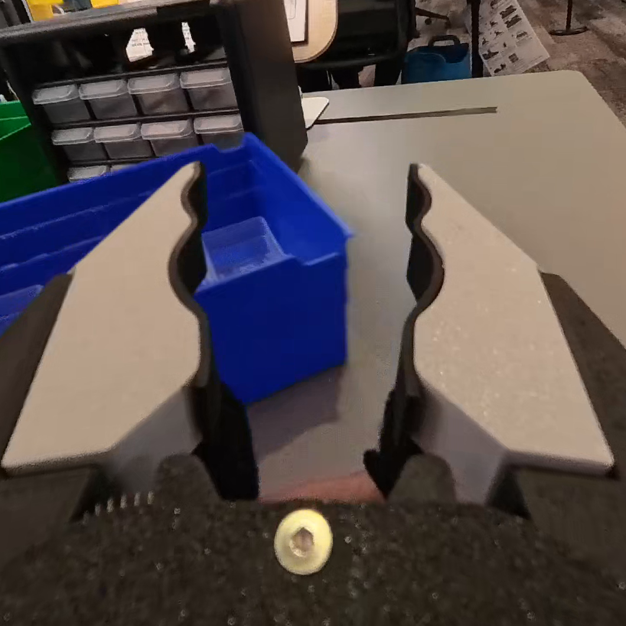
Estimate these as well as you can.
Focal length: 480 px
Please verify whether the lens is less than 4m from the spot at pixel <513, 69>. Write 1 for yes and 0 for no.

1

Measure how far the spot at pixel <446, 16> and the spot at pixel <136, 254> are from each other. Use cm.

They're about 473.8cm apart.

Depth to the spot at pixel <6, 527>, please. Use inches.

It's 2.4in away.

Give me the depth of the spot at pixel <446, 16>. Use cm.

380.1cm, roughly.

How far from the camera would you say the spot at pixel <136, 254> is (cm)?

The camera is 9.5cm from the spot at pixel <136, 254>.

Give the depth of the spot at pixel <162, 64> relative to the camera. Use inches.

Roughly 18.1in from the viewpoint.

